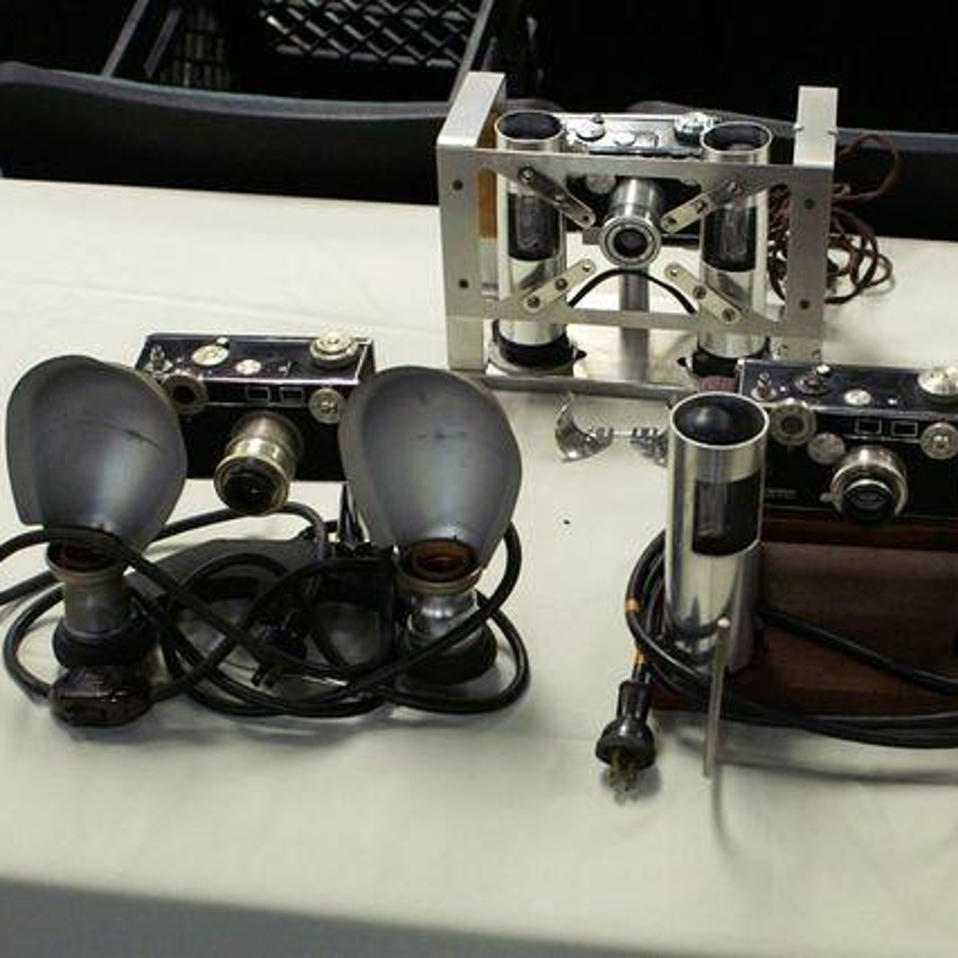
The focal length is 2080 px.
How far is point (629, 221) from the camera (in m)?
1.40
